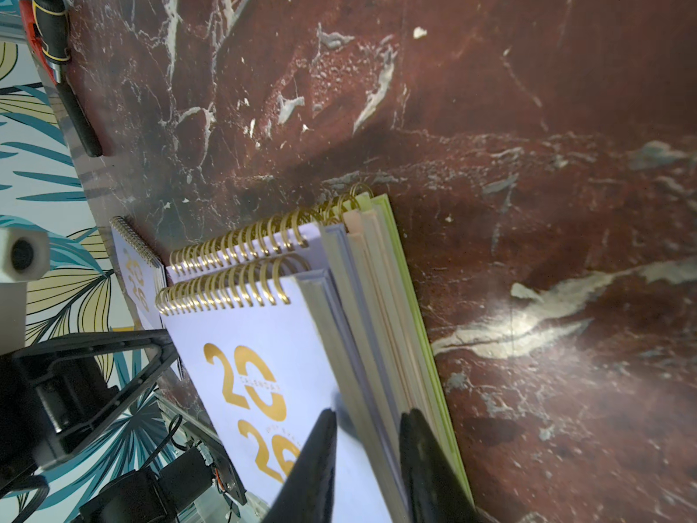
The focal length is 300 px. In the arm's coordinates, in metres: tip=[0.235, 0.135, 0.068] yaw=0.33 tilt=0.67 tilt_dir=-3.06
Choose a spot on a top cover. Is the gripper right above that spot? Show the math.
Top cover: pixel (252, 344)
Going straight down, the gripper lands at: (370, 424)
Error right in the image: about -0.056 m
Error up in the image: about 0.009 m
Image right, in the arm's axes = (cos(yaw), sin(yaw)) = (cos(0.33), sin(0.33)) = (0.946, 0.324)
Image up, in the arm's axes = (-sin(yaw), cos(yaw)) = (-0.324, 0.946)
Move = error right * image right + error up * image up = -0.056 * (0.946, 0.324) + 0.009 * (-0.324, 0.946) = (-0.056, -0.010) m
Target = tip + move = (0.235, 0.135) + (-0.056, -0.010) = (0.179, 0.125) m
Length of the move = sqrt((-0.056)^2 + (-0.010)^2) = 0.057 m
Lined up (within 0.02 m)? 0.057 >= 0.02, so no
